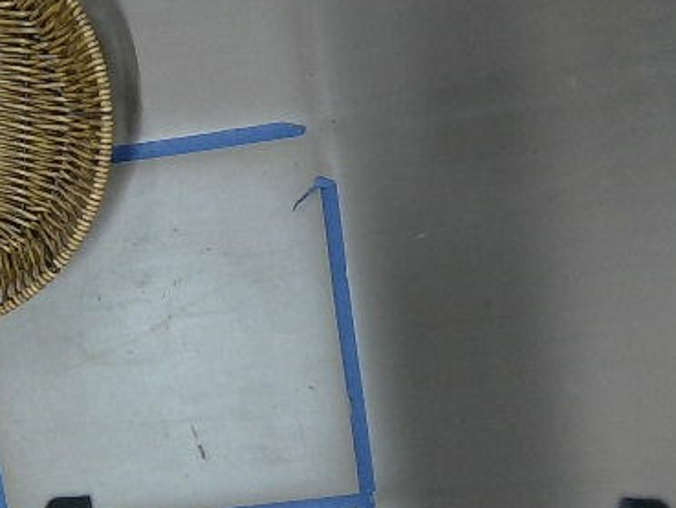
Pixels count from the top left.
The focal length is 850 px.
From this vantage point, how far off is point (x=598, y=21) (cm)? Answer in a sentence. It's roughly 49 centimetres from the lens.
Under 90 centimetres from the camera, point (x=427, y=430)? Yes.
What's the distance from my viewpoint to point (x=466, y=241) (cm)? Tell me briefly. Looks like 51 centimetres.
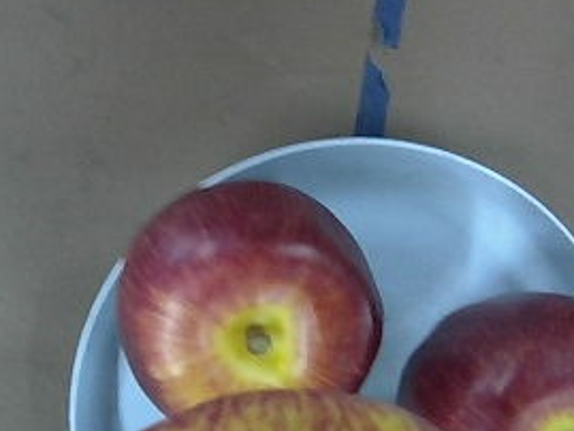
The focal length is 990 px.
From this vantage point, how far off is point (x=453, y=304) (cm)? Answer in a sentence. It's roughly 34 centimetres from the lens.
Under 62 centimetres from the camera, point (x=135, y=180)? Yes.
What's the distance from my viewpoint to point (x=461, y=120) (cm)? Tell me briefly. Looks like 33 centimetres.
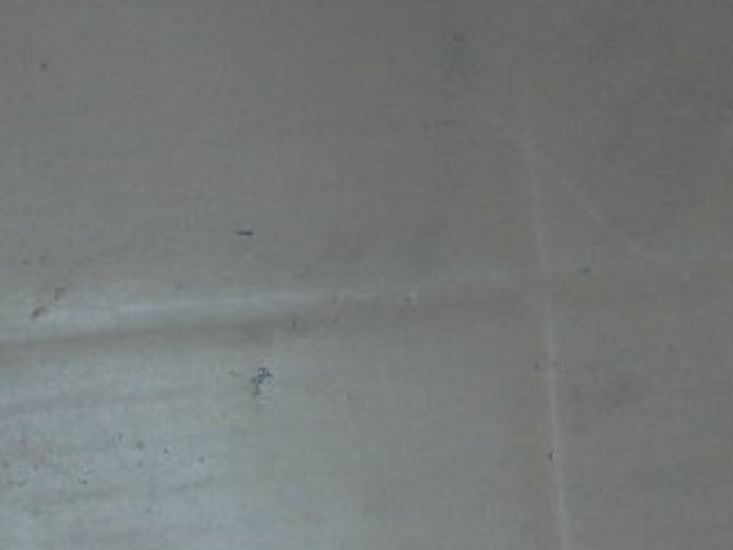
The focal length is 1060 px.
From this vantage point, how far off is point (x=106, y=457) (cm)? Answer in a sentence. It's roughly 45 centimetres from the lens.
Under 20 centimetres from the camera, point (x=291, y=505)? No.
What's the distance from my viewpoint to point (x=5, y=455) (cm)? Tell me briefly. Looks like 46 centimetres.
